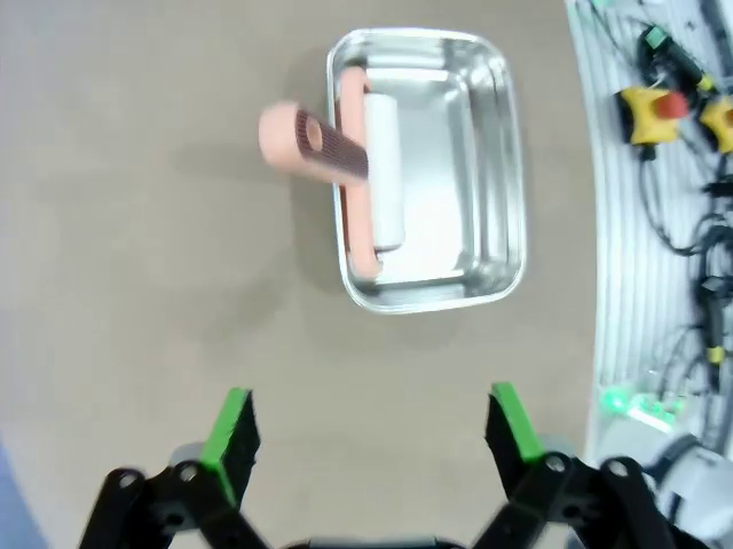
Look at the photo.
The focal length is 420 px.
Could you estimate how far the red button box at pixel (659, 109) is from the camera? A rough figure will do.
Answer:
Roughly 423 mm.
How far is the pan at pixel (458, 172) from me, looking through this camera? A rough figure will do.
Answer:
Roughly 311 mm.
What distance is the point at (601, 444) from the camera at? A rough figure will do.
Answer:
Roughly 535 mm.
